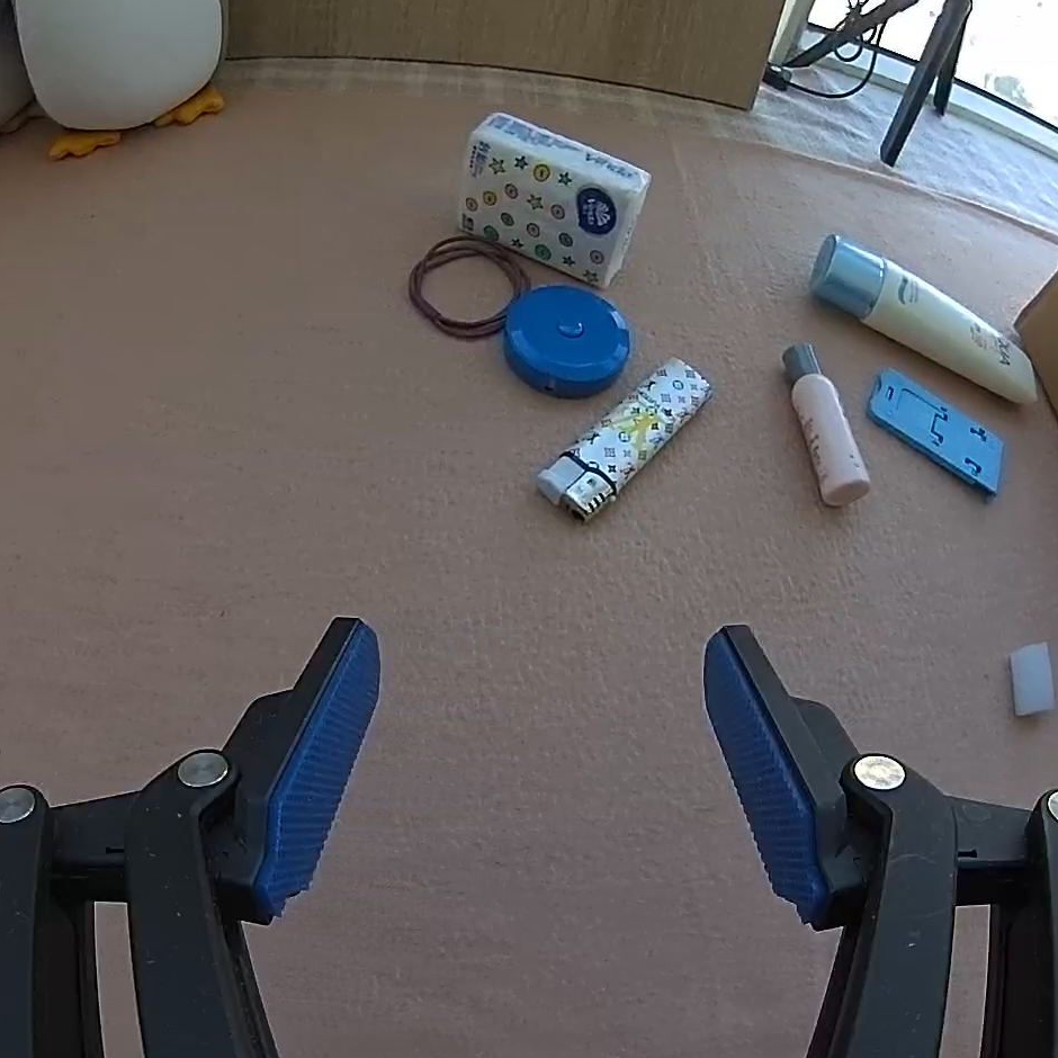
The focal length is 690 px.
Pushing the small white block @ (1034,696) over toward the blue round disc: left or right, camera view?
left
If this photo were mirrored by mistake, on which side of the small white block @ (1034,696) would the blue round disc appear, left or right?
right
